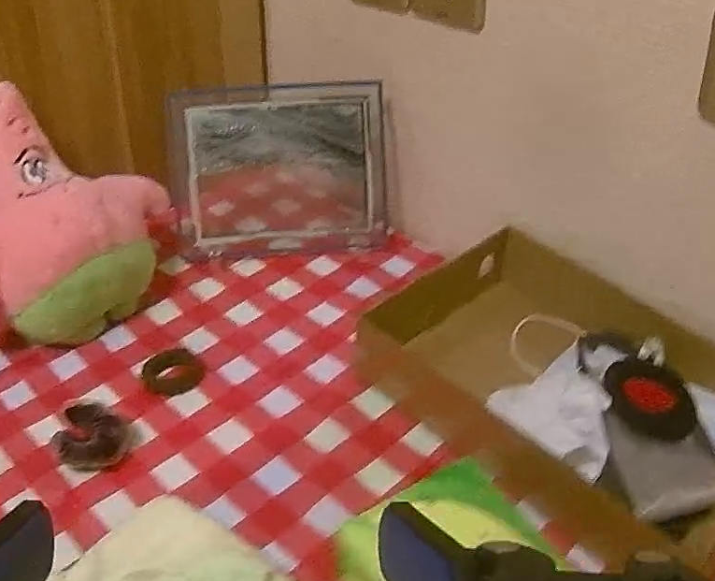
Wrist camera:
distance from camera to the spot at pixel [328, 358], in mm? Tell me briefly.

615 millimetres from the camera.

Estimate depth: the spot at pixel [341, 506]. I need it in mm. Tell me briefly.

Approximately 489 millimetres.

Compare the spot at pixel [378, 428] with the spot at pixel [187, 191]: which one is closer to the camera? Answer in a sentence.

I'd say the spot at pixel [378, 428].

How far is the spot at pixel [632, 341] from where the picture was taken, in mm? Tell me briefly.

Close to 613 millimetres.

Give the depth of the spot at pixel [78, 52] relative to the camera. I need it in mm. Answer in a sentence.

I'd estimate 639 millimetres.

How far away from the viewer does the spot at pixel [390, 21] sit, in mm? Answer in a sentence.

That's 677 millimetres.

